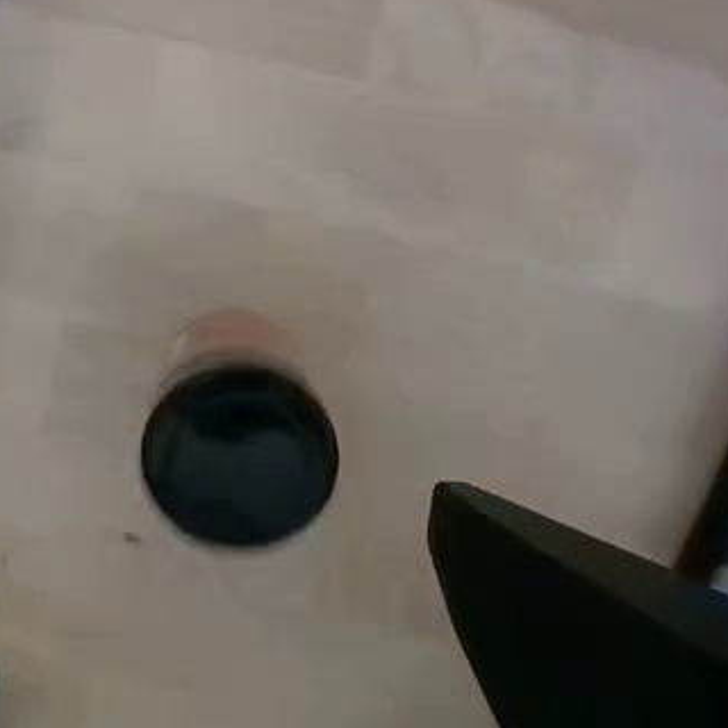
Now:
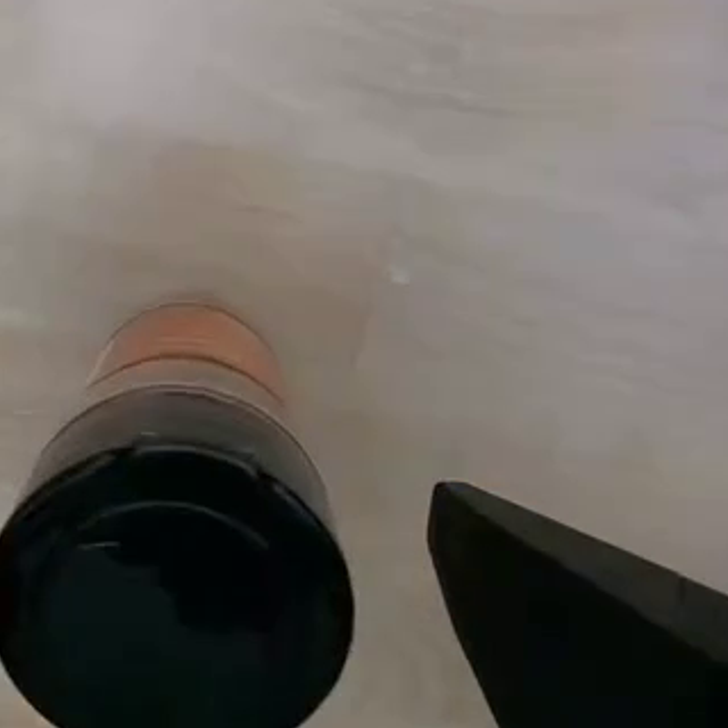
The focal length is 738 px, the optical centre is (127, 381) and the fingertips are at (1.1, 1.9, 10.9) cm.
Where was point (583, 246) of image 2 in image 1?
[503, 286]
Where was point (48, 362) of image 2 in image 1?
[124, 353]
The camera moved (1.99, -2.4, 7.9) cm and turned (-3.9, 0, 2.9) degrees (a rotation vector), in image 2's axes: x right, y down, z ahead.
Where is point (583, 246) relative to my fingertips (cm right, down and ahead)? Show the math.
Same point in image 1: (503, 286)
Lens distortion: small
Without the rotation = (503, 286) rotated by (3.9, 0, -2.9) degrees = (501, 215)
Shift in x = 501 - 583 = -82 px
Pixels from centre = 501 - 127 = 374 px
Depth = (focal length × move right - pixels from centre × move ahead) / shift = (738 × 1.99 - 374 × 7.9) / (-82) = (1468.62 - 2954.6) / (-82) = -1485.98 / (-82) = 18.1 cm
Right of the camera = (x - centre x) × depth / focal length = (583 - 127) × 18.1 / 738 = 11.2 cm
Down from the camera = (y - centre y) × depth / focal length = (246 - 381) × 18.1 / 738 = -3.3 cm
Offset = (right, down, depth) - fingertips = (11.2, -3.3, 18.1) - (1.1, 1.9, 10.9) = (10.1, -5.2, 7.2) cm
If I closed now, would that point be between the fingertips? no
